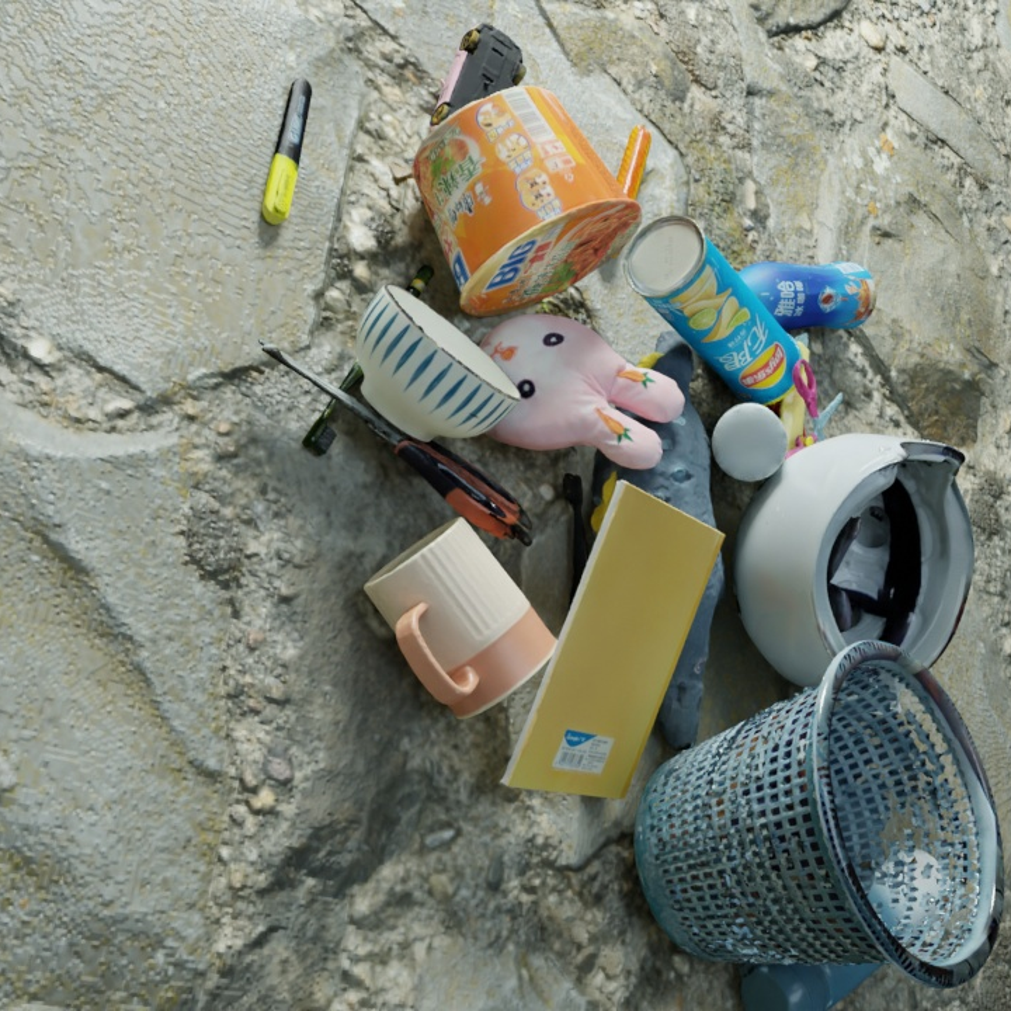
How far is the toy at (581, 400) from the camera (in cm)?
94.0
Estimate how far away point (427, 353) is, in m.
0.83
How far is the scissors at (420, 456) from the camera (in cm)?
84.6
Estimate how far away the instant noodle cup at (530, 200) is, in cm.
94.3
